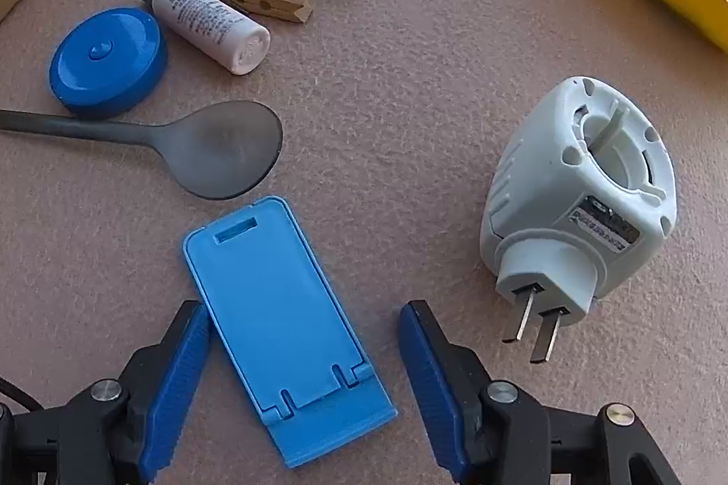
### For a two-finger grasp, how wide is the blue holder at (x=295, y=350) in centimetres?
The blue holder at (x=295, y=350) measures 3.5cm across.

